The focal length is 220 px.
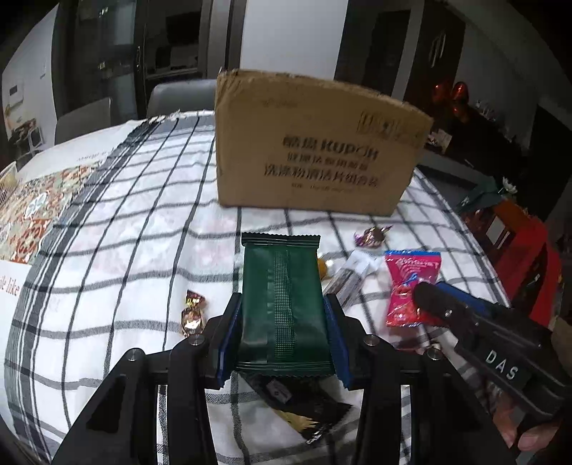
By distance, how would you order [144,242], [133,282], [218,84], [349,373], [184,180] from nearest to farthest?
[349,373], [218,84], [133,282], [144,242], [184,180]

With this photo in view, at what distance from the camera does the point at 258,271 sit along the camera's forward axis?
0.124 metres

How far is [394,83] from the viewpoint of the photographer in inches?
73.49

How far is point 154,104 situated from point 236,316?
2.583 feet

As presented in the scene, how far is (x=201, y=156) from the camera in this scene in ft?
1.137

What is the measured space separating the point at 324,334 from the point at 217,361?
5.3cm

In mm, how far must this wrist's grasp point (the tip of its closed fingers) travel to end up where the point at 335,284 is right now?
75

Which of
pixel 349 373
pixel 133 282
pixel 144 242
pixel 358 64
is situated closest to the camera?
pixel 349 373

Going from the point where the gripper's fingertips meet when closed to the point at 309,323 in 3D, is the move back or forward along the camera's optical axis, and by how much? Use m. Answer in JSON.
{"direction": "back", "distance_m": 0.028}

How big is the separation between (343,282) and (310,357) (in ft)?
0.345

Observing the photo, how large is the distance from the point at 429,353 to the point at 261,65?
1466 mm

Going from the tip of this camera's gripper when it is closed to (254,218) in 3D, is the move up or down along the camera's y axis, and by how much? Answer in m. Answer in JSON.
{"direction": "up", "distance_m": 0.064}

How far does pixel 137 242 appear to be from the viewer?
20.7 cm

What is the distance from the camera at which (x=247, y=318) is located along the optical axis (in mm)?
103

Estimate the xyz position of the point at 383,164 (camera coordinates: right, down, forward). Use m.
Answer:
(0.113, -0.089, 0.219)

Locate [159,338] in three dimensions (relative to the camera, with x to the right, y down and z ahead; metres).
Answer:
(-0.100, 0.077, 0.146)

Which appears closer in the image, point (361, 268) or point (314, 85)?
point (314, 85)

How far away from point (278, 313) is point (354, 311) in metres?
0.108

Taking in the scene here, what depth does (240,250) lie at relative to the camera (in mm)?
216

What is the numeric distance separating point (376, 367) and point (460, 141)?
3.199 metres

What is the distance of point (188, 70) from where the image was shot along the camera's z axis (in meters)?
2.156

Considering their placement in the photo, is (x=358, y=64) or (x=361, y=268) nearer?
(x=361, y=268)

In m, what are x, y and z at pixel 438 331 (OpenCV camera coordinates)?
(0.161, 0.091, 0.172)

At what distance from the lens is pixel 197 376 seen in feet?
0.197

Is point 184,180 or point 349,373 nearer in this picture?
point 349,373

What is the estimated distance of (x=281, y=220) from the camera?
25.5 centimetres

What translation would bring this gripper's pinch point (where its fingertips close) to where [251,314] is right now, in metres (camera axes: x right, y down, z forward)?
(-0.015, 0.001, -0.027)
